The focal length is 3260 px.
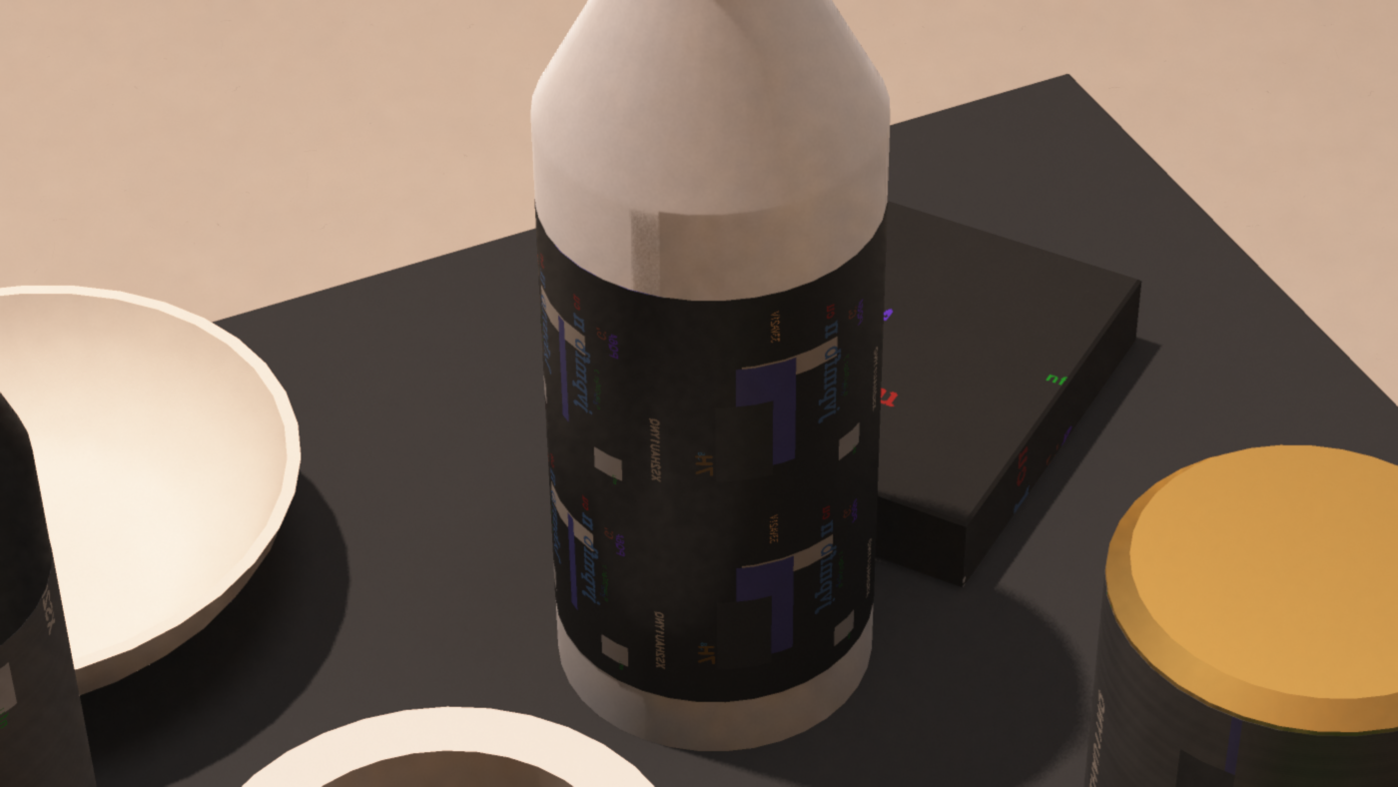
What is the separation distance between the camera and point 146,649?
68.1cm

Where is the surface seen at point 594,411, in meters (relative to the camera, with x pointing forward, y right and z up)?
(0.650, -0.021, -0.004)

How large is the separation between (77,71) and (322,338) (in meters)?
1.307

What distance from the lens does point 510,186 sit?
1969 millimetres

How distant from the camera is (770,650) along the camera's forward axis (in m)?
0.683

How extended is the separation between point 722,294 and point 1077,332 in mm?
178

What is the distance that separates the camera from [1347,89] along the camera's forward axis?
2038 mm

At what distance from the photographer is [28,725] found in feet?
1.898

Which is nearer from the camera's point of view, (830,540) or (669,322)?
(669,322)

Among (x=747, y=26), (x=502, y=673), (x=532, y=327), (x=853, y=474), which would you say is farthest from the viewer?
(x=532, y=327)

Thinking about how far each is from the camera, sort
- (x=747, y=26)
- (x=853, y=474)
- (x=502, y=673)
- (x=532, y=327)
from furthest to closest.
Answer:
(x=532, y=327)
(x=502, y=673)
(x=853, y=474)
(x=747, y=26)

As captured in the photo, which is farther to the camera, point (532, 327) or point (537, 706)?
point (532, 327)

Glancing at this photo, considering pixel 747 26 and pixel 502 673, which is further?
pixel 502 673

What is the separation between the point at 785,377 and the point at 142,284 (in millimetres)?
1310

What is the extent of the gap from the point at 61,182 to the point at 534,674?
51.96 inches

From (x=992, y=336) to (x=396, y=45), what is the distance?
1.353 metres

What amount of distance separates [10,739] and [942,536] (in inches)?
9.29

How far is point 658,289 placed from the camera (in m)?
0.620

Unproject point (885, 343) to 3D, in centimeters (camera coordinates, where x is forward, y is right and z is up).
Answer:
(77.3, 4.4, 1.2)

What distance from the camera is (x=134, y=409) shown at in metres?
0.767

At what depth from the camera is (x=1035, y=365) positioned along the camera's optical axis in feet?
2.515

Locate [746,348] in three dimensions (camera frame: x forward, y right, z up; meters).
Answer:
(0.628, 0.009, 0.009)

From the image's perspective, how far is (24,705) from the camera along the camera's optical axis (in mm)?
575
